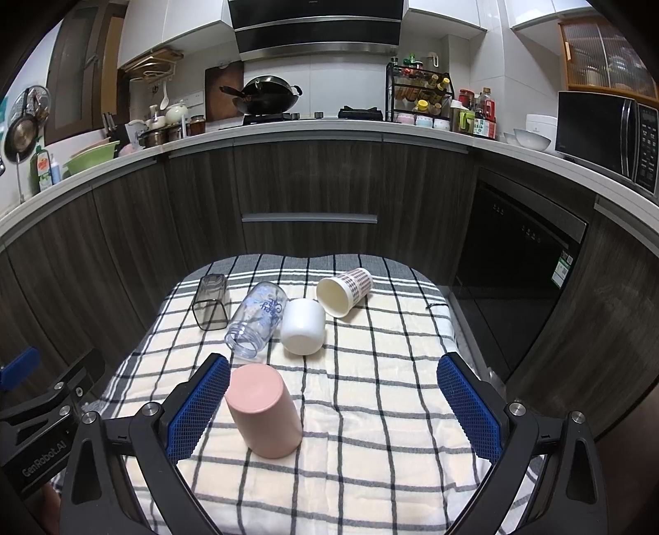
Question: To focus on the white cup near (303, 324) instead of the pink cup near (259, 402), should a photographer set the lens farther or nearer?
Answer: farther

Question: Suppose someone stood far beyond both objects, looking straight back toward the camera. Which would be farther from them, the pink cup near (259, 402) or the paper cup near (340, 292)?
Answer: the pink cup

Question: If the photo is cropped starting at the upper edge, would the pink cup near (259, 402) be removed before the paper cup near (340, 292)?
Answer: no

